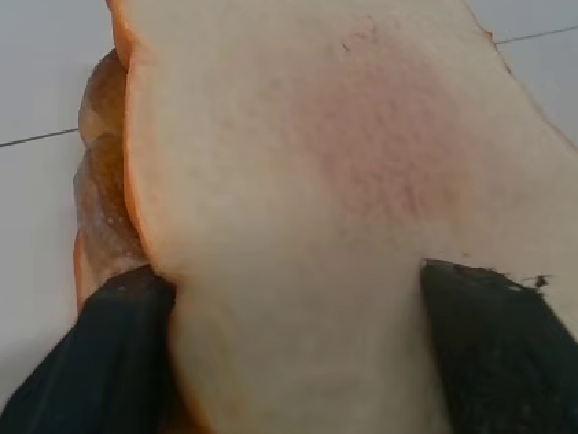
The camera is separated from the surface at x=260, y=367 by 8.4 cm.
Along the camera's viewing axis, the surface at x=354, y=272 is 10.0 cm out.
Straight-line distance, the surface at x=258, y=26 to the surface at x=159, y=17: 2.5 cm.
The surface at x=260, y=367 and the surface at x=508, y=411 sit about 3.5 cm from each other.
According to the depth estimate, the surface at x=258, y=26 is 13.3 cm from the camera.
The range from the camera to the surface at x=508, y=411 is 7.2 cm.
